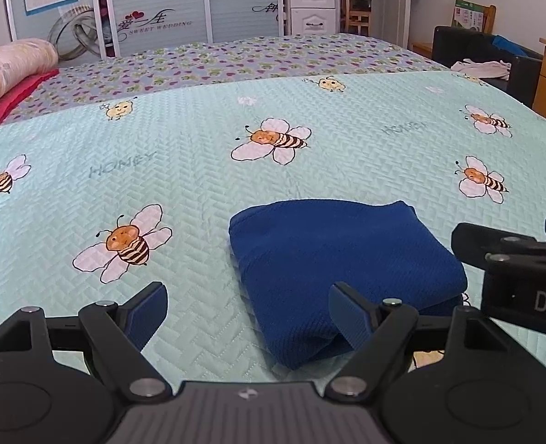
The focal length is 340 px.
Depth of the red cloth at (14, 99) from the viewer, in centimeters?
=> Around 94.2 cm
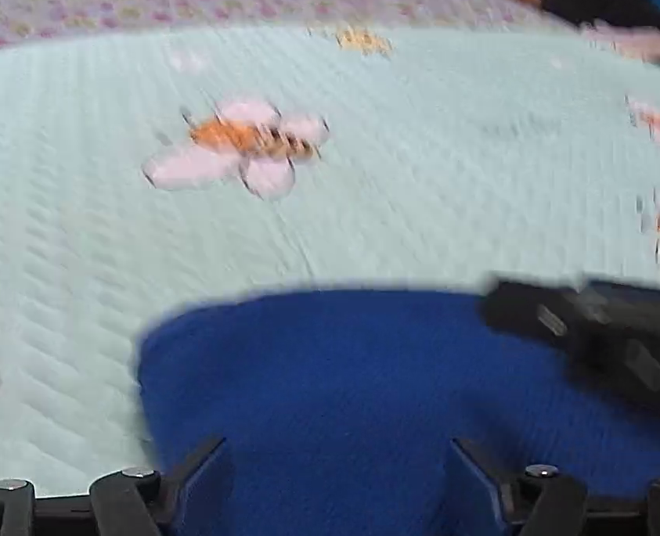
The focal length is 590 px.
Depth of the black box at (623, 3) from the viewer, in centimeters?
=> Around 174.0 cm
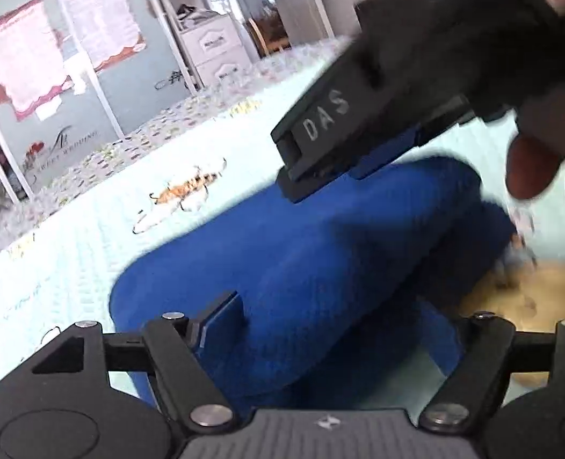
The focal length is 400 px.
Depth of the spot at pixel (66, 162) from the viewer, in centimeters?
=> Around 214.8 cm
